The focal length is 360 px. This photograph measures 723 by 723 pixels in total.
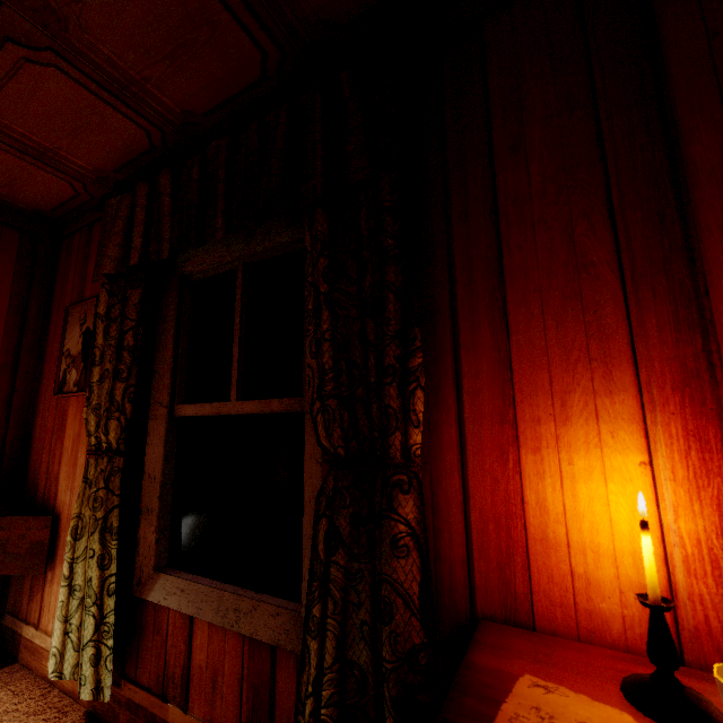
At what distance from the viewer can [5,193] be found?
7.99ft

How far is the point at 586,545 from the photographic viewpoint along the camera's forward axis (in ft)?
3.03

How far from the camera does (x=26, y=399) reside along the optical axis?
259 centimetres

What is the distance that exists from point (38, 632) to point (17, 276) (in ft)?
7.64

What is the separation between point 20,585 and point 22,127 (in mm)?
2693

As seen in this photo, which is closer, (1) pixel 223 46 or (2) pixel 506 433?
(2) pixel 506 433

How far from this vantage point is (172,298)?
6.29ft

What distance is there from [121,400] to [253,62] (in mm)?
1670

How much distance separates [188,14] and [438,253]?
4.45 ft

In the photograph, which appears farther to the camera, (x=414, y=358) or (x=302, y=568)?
(x=302, y=568)

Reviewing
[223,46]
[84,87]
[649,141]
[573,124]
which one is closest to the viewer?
[649,141]

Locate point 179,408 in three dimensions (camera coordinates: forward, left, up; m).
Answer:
(1.80, 0.91, -0.23)

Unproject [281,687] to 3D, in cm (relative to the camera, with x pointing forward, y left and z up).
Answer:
(128, 28, -115)

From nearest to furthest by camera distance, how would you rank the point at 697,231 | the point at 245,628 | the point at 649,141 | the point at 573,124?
the point at 697,231 < the point at 649,141 < the point at 573,124 < the point at 245,628

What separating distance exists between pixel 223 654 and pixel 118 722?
79cm

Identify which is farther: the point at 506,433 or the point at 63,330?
the point at 63,330

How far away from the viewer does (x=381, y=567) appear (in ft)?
3.33

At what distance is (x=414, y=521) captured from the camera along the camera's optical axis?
1018mm

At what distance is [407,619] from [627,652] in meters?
0.52

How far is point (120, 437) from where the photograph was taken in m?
1.76

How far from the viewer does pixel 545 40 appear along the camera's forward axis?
1.18 meters

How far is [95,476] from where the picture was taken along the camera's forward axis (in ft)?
5.99

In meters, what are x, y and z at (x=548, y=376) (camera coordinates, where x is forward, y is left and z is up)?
(1.02, -0.53, -0.04)
